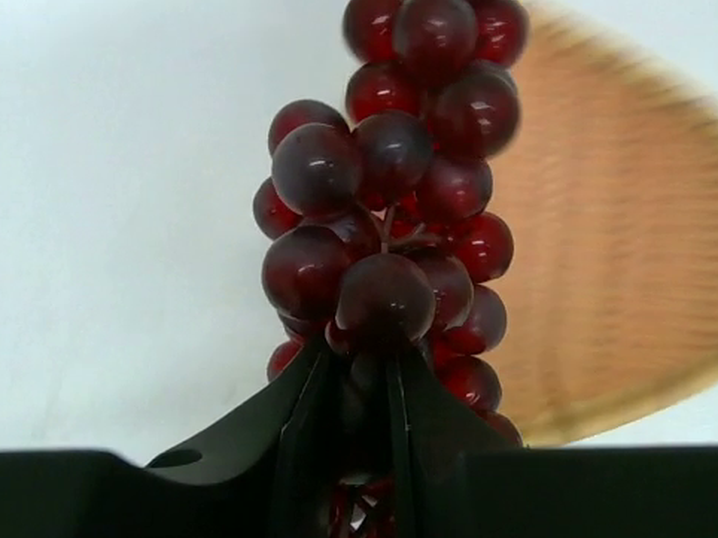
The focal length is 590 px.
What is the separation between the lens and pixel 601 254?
27.1cm

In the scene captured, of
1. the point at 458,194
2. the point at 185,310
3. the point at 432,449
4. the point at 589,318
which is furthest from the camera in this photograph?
the point at 185,310

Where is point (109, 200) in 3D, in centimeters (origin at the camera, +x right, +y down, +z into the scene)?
(-13.5, -3.7, 32.1)

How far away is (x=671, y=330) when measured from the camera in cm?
25.0

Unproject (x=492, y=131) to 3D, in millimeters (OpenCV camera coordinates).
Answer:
(32, -33, 139)

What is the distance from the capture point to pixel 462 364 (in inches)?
5.74

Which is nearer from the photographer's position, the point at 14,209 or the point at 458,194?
the point at 458,194

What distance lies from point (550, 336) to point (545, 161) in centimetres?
8.2

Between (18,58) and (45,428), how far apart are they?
205 millimetres

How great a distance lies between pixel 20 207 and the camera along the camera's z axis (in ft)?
1.079

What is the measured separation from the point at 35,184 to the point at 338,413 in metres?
0.285

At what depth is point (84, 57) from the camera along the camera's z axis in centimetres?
32.5

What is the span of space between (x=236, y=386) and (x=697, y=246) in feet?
0.764

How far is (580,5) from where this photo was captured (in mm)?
285

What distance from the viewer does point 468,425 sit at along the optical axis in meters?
0.084

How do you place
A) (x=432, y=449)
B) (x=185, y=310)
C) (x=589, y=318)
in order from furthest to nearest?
(x=185, y=310)
(x=589, y=318)
(x=432, y=449)

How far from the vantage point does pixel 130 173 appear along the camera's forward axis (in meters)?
0.320

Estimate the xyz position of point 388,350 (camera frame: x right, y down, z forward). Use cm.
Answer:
(0.6, 1.7, 11.9)

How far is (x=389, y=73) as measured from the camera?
151 millimetres

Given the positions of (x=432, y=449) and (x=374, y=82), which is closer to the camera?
(x=432, y=449)

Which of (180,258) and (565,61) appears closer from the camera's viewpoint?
(565,61)

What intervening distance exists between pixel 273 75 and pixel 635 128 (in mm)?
182

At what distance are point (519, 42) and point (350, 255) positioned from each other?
2.90 inches
